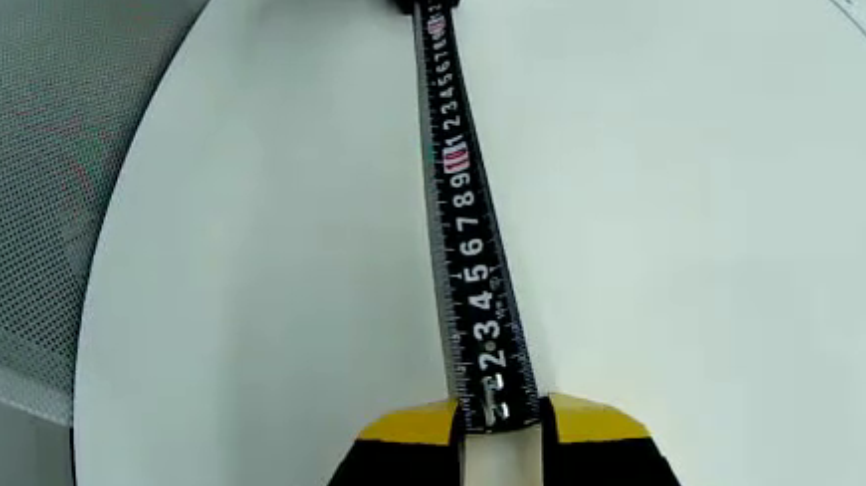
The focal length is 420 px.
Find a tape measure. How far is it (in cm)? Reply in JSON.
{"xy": [482, 331], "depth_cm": 12.5}
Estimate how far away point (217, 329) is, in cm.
14.5
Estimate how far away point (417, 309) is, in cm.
14.9
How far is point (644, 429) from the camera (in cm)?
8.4
